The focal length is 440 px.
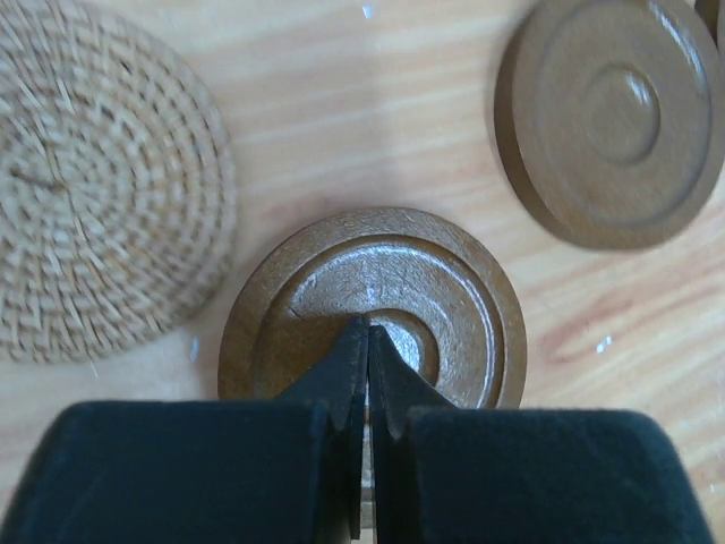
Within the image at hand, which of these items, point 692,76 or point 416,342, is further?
point 692,76

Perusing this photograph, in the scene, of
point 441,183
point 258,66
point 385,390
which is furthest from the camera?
point 441,183

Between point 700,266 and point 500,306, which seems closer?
point 500,306

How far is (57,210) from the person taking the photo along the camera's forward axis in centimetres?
12.5

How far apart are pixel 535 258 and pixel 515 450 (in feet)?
0.512

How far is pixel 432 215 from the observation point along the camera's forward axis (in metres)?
0.155

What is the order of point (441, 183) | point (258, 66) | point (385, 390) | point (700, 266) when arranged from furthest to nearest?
point (700, 266) > point (441, 183) > point (258, 66) > point (385, 390)

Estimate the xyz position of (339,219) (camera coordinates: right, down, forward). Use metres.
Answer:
(-0.010, -0.018, 0.144)

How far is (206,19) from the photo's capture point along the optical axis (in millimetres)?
135

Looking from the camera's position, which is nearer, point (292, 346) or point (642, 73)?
point (292, 346)

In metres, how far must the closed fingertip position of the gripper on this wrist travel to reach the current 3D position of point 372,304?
0.009

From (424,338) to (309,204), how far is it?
0.061 m

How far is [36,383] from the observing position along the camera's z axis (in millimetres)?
128

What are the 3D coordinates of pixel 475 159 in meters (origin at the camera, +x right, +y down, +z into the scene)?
(0.040, -0.044, 0.166)

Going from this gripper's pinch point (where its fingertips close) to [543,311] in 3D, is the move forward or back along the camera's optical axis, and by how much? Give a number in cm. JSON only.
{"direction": "forward", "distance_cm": 3.1}

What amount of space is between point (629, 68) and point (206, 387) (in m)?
0.200

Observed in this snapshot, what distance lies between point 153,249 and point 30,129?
4.5 centimetres

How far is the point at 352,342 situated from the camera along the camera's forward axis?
11.9 centimetres

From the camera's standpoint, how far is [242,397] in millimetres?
140

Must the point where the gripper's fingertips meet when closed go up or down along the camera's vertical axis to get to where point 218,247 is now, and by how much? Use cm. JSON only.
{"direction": "up", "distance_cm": 2.8}

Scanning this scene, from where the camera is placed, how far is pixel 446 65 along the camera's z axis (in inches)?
6.31

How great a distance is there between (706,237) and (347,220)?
17.7 cm

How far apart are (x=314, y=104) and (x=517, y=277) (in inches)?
3.94

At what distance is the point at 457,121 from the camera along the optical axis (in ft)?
0.534

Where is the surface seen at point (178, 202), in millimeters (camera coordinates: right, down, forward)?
(-59, -23, 136)

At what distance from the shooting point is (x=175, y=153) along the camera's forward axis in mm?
135

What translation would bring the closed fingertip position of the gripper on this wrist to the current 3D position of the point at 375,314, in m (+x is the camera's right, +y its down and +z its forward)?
(0.003, -0.006, 0.001)
